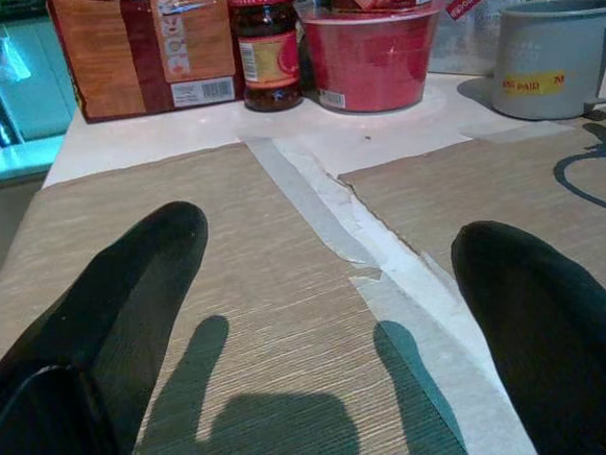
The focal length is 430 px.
How much jaw opening does the red container at (x=369, y=58) require?
roughly 10.1cm
